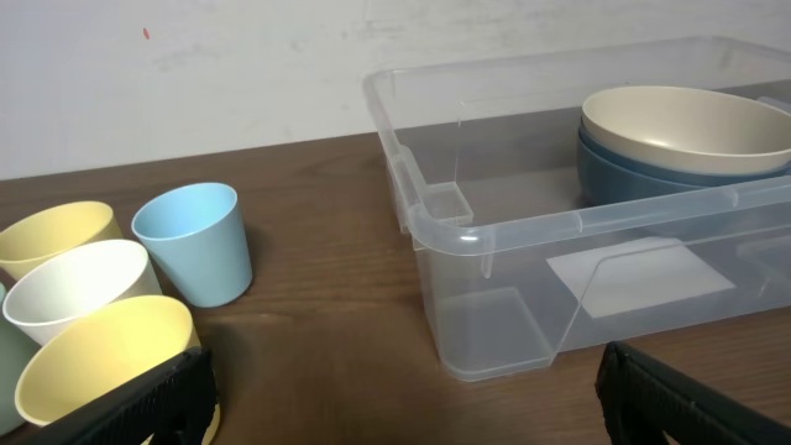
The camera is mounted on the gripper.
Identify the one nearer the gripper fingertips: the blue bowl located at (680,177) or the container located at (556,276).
the container
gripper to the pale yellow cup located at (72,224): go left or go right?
left
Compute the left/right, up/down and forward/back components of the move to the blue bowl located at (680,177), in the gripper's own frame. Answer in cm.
right 21.5cm, down 2.9cm, forward 21.7cm
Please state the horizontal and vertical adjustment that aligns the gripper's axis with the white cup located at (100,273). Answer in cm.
left 21.2cm, down 8.5cm
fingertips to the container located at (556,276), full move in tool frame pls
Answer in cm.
right 8.4cm, down 4.5cm, forward 10.6cm
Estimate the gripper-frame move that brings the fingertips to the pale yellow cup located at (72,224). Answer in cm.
left 26.3cm, down 7.0cm, forward 21.6cm
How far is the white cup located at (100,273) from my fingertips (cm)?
roughly 28.3cm
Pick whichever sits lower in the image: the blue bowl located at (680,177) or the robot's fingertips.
the robot's fingertips
